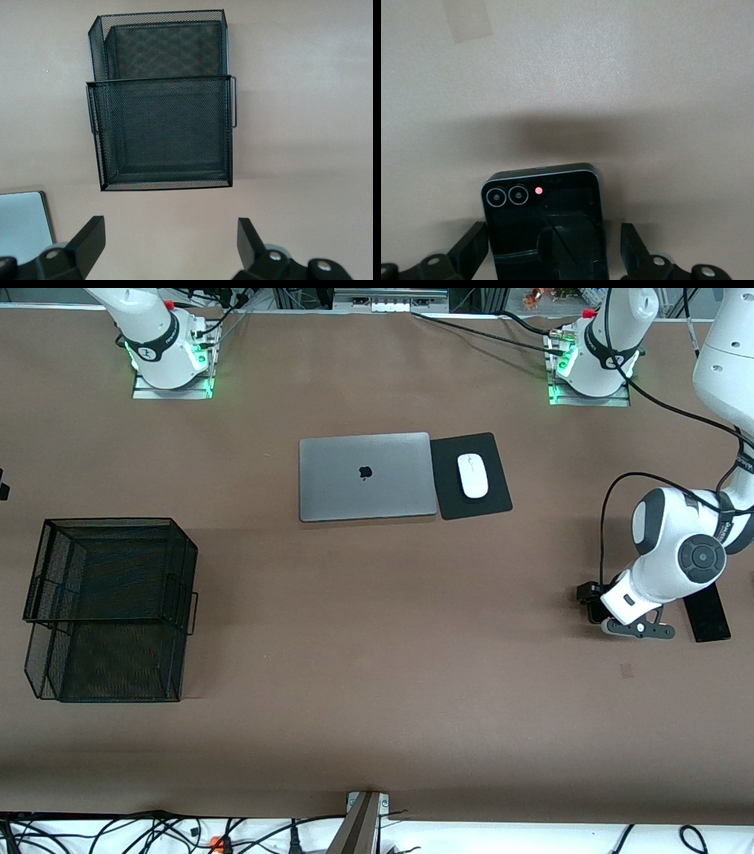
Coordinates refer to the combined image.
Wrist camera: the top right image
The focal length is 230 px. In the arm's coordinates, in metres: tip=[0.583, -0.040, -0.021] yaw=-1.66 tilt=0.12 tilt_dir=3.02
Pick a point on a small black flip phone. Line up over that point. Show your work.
Small black flip phone: pixel (544, 227)
Spot straight below the gripper: (555, 227)
Error right in the image ≈ -0.005 m
Error up in the image ≈ 0.017 m
Image right, in the arm's axes = (cos(yaw), sin(yaw)) = (cos(-1.66), sin(-1.66)) = (-0.089, -0.996)
Image up, in the arm's axes = (-sin(yaw), cos(yaw)) = (0.996, -0.089)
Move = error right · image right + error up · image up = -0.005 · (-0.089, -0.996) + 0.017 · (0.996, -0.089) = (0.017, 0.003) m
Goal = tip + move = (0.583, -0.040) + (0.017, 0.003) = (0.600, -0.037) m
Distance to move = √(0.017² + 0.003²) = 0.017 m
Lined up already (within 0.02 m)? 0.017 < 0.02, so yes
